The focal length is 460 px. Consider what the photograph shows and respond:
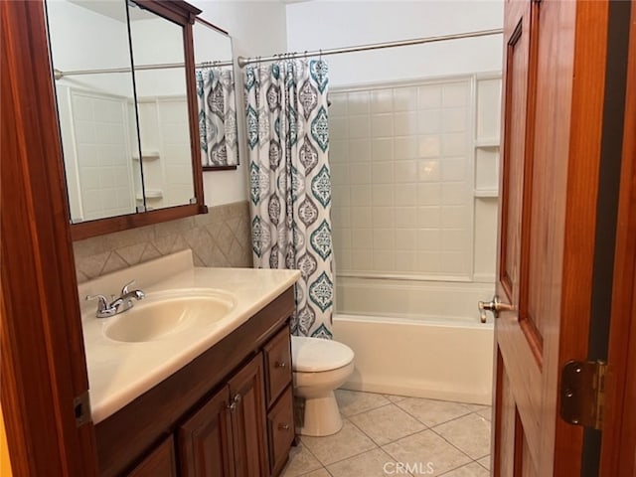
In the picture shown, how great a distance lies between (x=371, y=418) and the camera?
2.43 metres

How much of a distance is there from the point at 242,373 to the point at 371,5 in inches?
101

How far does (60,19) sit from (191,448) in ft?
4.33

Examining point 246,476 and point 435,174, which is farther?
point 435,174

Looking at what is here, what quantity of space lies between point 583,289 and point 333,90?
2.87 m

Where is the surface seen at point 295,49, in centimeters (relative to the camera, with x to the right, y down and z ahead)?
(-16, -132, 318)

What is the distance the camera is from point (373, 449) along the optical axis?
2.16 metres

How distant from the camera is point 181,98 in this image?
6.50ft

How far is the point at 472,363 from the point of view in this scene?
8.29ft

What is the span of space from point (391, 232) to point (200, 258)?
160cm

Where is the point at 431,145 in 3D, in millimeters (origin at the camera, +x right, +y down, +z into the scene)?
(781, -638, 3137)

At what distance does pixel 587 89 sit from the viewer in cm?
56

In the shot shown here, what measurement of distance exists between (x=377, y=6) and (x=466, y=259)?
1.80 m

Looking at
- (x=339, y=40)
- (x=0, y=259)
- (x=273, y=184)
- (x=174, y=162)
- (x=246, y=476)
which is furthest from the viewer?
(x=339, y=40)

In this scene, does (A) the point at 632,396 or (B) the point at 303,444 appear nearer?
(A) the point at 632,396

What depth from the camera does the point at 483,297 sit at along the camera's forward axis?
318cm

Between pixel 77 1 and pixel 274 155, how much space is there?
119 centimetres

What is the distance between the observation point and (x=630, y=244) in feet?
1.88

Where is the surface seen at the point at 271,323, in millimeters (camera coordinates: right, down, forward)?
(-176, 323, 1739)

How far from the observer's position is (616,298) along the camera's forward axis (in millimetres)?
591

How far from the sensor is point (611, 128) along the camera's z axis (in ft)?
1.87

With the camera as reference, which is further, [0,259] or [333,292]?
[333,292]

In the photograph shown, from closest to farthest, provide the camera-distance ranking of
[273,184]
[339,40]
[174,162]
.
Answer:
[174,162]
[273,184]
[339,40]
